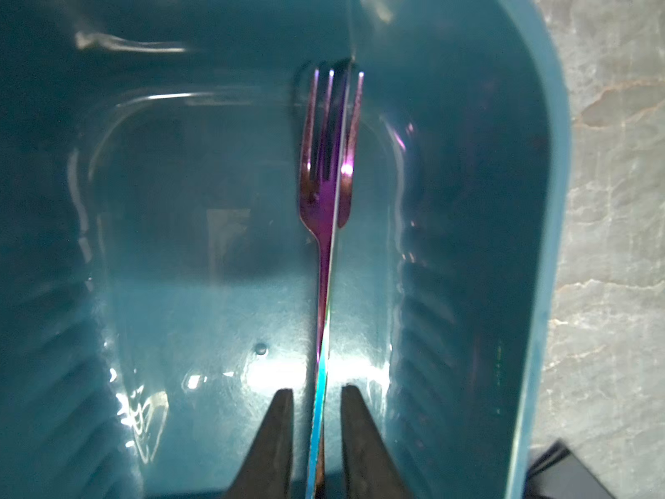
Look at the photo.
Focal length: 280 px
Of the point at (361, 161) and the point at (537, 132), which lies nearer to the camera? point at (537, 132)
Which is further into the scene, the point at (623, 381) or the point at (14, 52)? point at (623, 381)
What's the distance to the point at (60, 60) from the camera position in inches? Number only. 3
Does the point at (173, 184) lie beyond 6.3 inches of the camera? no
Report the depth value at the point at (228, 120). In inches, please. Number only. 4
